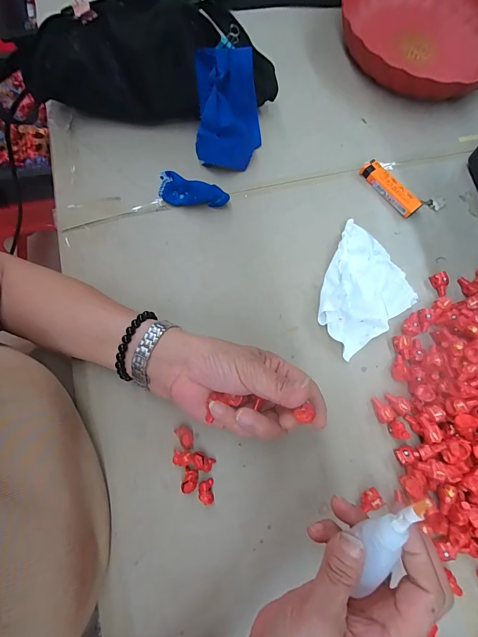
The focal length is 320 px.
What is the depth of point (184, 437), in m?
0.302
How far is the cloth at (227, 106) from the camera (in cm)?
36.8
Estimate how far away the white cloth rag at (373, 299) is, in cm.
34.1
